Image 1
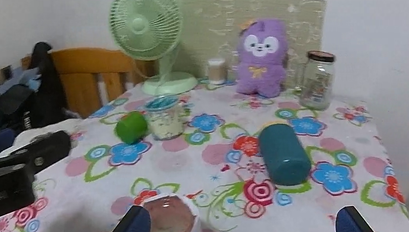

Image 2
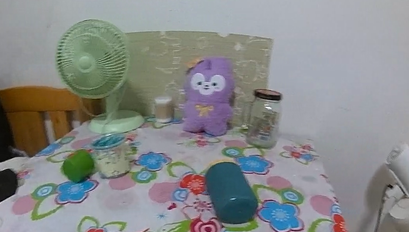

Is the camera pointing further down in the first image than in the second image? Yes
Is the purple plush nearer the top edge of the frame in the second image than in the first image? No
